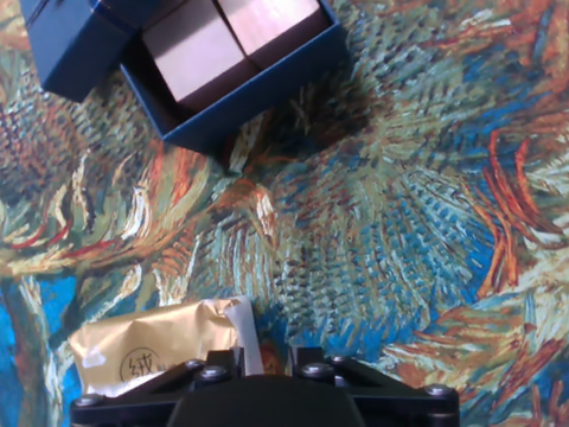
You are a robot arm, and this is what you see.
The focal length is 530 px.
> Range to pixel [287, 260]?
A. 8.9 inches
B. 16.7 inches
B
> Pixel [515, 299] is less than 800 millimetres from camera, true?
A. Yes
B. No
A
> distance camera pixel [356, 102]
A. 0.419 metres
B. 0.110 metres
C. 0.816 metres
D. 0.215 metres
A
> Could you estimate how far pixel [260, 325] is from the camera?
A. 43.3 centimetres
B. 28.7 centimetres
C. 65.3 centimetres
A
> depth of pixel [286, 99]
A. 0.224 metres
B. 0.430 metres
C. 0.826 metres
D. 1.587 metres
B
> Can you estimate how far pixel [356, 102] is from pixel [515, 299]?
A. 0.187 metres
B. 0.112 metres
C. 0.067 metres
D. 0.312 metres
A
